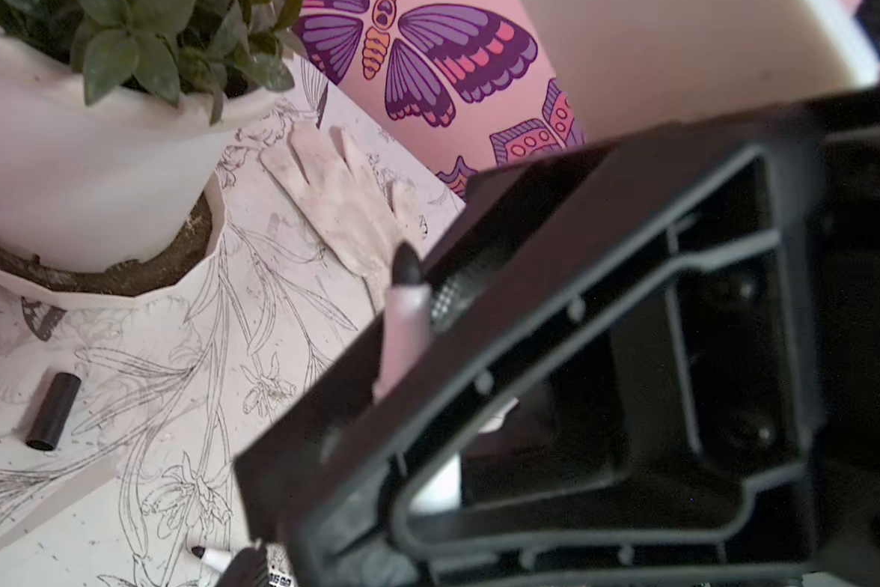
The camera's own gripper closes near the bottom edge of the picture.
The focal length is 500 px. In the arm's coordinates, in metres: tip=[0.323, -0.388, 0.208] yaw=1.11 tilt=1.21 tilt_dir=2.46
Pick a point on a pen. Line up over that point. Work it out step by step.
Pen: pixel (406, 326)
Spot straight below the gripper: (361, 582)
Offset right in the picture ≈ -0.012 m (measured parallel to the ground, though from here the point appears right of the landing spot)
Offset up in the picture ≈ 0.029 m
Picture right, in the arm's axes = (cos(yaw), sin(yaw)) = (cos(1.11), sin(1.11)) = (0.445, 0.896)
Picture up, in the arm's axes = (-sin(yaw), cos(yaw)) = (-0.896, 0.445)
Move = offset right × picture right + offset up × picture up = -0.012 × (0.445, 0.896) + 0.029 × (-0.896, 0.445) = (-0.031, 0.002) m
New position = tip + move = (0.323, -0.388) + (-0.031, 0.002) = (0.292, -0.386) m
Distance to move = √((-0.031)² + 0.002²) = 0.031 m
Lined up to begin with (within 0.02 m)? 0.031 ≥ 0.02, so no
